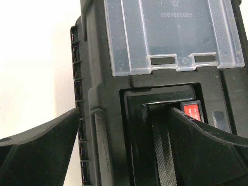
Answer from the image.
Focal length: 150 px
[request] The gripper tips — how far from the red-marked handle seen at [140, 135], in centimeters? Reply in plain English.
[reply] Around 2.9 cm to the red-marked handle seen at [140, 135].
